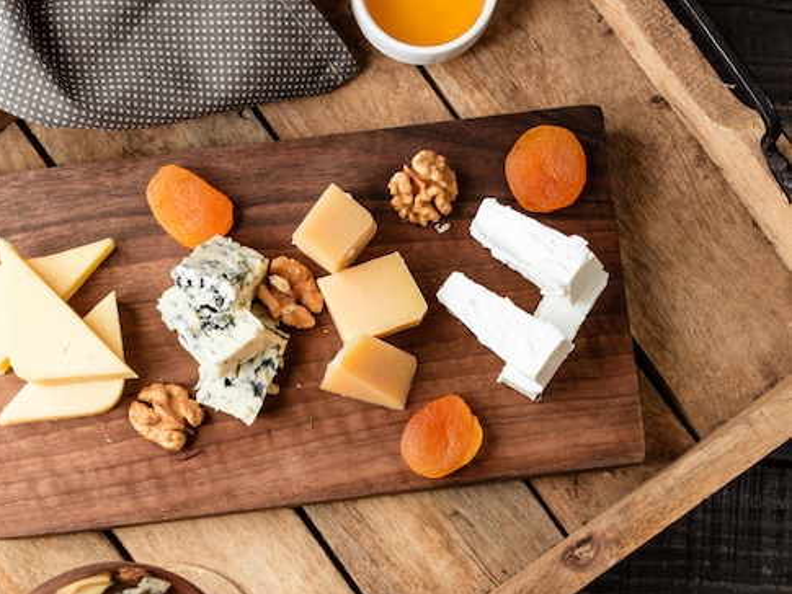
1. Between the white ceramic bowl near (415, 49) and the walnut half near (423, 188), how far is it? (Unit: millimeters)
63
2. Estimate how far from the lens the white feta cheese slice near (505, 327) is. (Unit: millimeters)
711
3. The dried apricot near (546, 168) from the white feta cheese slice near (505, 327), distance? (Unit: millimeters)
72
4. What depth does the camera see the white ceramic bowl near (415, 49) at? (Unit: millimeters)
732
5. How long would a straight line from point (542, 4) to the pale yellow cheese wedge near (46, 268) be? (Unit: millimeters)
254
